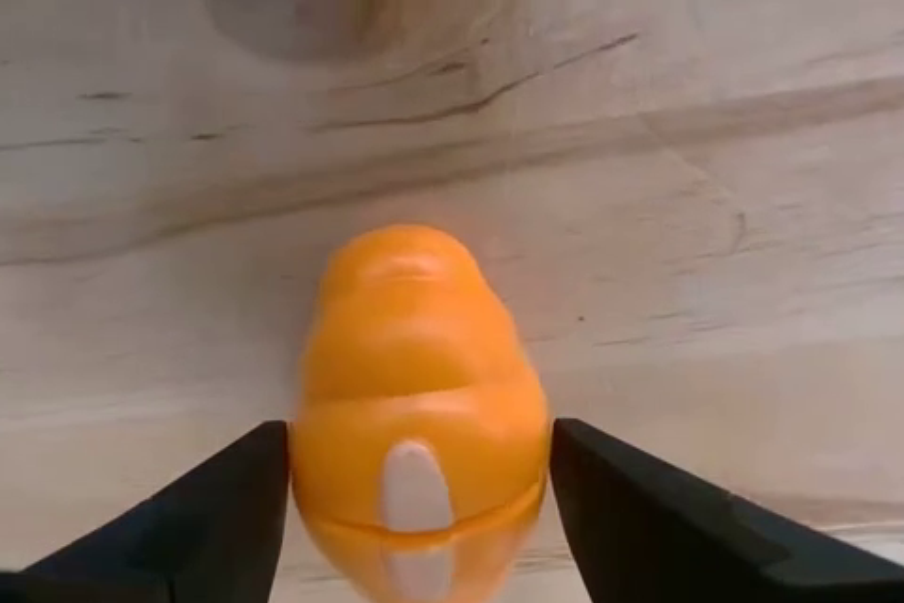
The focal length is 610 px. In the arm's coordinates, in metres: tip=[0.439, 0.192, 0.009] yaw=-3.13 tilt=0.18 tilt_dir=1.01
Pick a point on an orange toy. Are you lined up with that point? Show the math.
Orange toy: at (422, 421)
Where the gripper would land: (430, 446)
Gap right in the image ≈ -0.002 m
Gap up in the image ≈ 0.017 m
Image right, in the arm's axes = (cos(yaw), sin(yaw)) = (cos(-3.13), sin(-3.13)) = (-1.000, -0.012)
Image up, in the arm's axes = (-sin(yaw), cos(yaw)) = (0.012, -1.000)
Move = gap right × image right + gap up × image up = -0.002 × (-1.000, -0.012) + 0.017 × (0.012, -1.000) = (0.002, -0.017) m
Goal = tip + move = (0.439, 0.192) + (0.002, -0.017) = (0.441, 0.175) m
Distance to move = √(0.002² + (-0.017)²) = 0.017 m
Lined up (within 0.02 m)? 0.017 < 0.02, so yes
